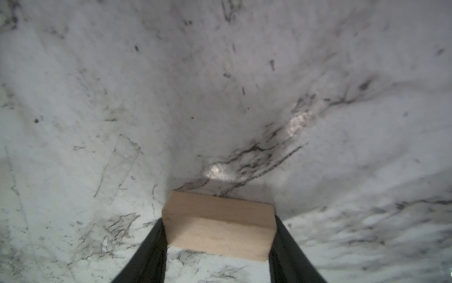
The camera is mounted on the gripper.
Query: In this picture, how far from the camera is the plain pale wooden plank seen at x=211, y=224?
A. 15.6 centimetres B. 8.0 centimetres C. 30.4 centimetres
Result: B. 8.0 centimetres
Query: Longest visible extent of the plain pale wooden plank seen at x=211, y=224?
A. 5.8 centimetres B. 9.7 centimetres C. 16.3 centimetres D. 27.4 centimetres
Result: A. 5.8 centimetres
